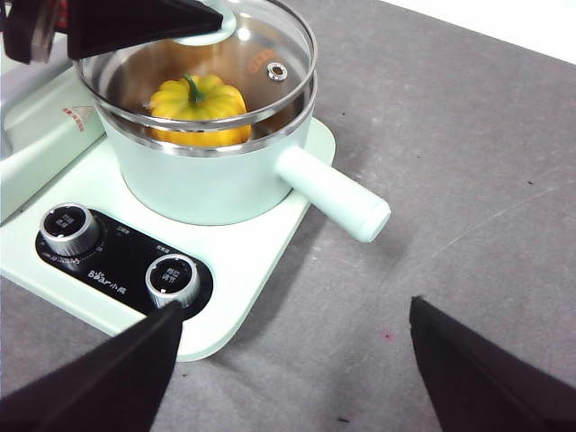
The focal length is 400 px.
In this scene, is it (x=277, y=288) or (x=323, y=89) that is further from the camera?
(x=323, y=89)

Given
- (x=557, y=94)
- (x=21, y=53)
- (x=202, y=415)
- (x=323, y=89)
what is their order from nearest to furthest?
(x=21, y=53) → (x=202, y=415) → (x=323, y=89) → (x=557, y=94)

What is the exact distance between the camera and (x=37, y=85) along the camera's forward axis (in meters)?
0.290

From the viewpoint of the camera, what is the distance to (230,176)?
0.892 feet

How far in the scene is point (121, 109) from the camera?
0.807 ft

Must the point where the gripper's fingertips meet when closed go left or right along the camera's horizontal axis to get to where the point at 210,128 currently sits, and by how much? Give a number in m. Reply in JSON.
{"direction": "left", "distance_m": 0.051}

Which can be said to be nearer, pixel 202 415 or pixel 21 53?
pixel 21 53

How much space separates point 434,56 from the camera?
23.18 inches

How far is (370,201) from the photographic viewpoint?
26.1 centimetres

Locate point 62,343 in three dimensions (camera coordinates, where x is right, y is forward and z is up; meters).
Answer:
(-0.174, 0.306, -0.097)

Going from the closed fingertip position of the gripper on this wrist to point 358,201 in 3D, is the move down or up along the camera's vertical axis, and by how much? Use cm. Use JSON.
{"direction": "up", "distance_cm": 3.8}

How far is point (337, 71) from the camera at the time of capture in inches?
21.43

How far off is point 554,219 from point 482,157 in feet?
0.329

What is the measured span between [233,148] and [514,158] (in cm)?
37.4

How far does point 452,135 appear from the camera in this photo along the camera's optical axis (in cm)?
49.3

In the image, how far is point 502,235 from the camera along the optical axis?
0.413m

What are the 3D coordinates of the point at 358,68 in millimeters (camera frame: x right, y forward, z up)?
(86, 552, 198)

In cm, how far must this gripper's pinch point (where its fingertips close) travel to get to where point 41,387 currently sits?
6.8

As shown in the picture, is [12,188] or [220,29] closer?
[220,29]

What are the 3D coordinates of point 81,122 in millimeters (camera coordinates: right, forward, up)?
(-171, 327, 74)

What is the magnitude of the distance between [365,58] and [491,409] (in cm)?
55.5

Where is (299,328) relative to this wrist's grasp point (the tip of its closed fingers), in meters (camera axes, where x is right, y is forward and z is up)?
(0.002, 0.211, -0.065)

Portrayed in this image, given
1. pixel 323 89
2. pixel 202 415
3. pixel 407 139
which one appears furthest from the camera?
pixel 323 89

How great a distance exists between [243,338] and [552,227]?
33.7 cm

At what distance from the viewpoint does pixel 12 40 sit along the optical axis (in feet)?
0.659

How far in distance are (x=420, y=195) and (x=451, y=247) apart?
0.066m

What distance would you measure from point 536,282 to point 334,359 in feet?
0.695
